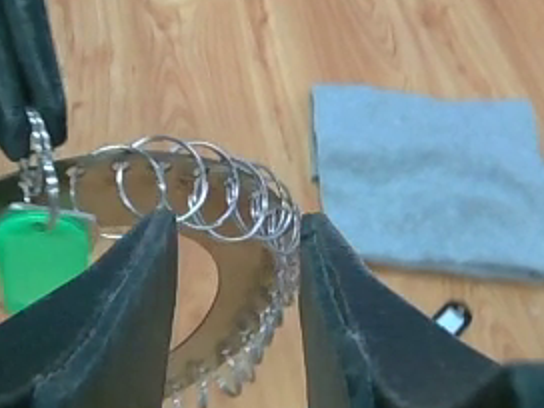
the green-tagged key at 41,247 z-depth ... 18cm
point 399,37 distance from lens ... 73cm
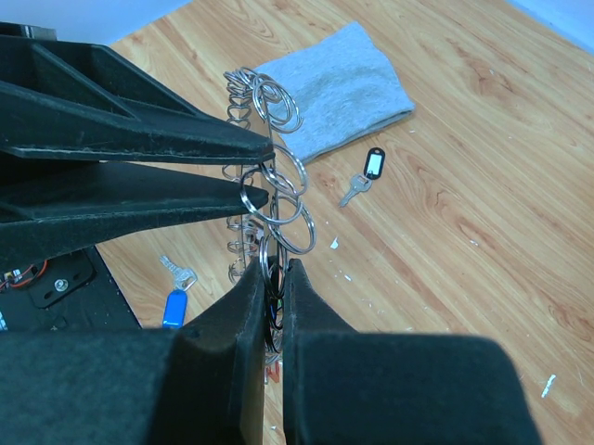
the black tag at 370,169 z-depth ... 45cm
the blue tag at 174,304 distance from lens ... 39cm
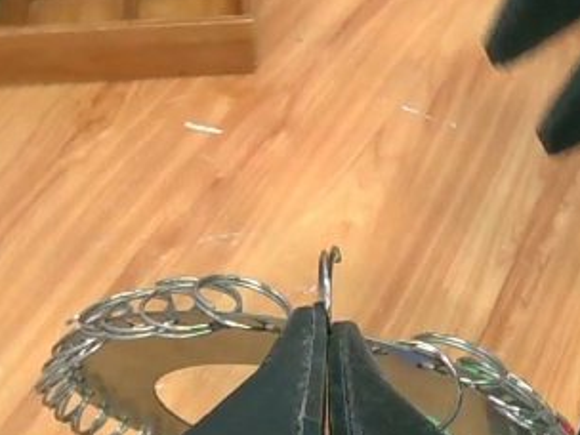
point 409,56 z-depth ... 55cm
point 470,90 distance from lens ... 53cm
